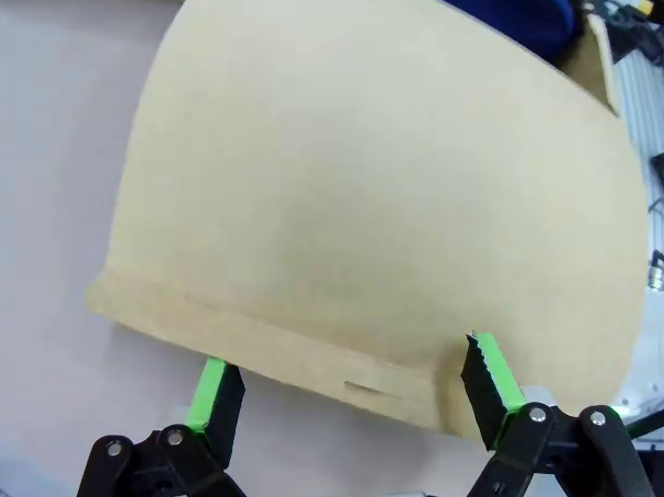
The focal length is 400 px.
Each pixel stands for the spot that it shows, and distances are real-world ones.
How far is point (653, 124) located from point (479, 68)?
0.739 metres

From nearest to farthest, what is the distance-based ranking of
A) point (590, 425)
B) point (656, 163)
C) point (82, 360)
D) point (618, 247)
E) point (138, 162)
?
1. point (590, 425)
2. point (138, 162)
3. point (618, 247)
4. point (82, 360)
5. point (656, 163)

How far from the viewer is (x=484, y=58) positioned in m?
0.168

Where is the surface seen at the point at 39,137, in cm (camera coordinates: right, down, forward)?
(-18.3, -7.0, 19.5)

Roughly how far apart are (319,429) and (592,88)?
278mm

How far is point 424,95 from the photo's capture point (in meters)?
0.152

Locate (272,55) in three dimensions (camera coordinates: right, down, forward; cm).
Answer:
(-2.3, -7.6, 14.2)

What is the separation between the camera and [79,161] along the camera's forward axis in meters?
0.199

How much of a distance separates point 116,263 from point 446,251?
0.389ft

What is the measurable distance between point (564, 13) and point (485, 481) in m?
0.309

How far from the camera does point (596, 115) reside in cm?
18.4

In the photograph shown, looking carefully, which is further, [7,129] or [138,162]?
[7,129]

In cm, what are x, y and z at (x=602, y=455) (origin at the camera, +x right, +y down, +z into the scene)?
(6.6, 5.0, 7.1)

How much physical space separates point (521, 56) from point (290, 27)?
121 mm

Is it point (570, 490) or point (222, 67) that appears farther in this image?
point (222, 67)

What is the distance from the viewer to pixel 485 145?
0.152 metres

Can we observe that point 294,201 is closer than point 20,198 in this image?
Yes

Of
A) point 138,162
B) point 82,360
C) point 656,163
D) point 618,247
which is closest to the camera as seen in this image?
point 138,162

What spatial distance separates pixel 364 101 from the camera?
0.146 m

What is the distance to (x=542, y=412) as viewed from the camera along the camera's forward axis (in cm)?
8.9

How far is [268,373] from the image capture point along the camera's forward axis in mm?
122

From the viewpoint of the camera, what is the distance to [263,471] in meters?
0.190

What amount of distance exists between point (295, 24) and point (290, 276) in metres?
0.103
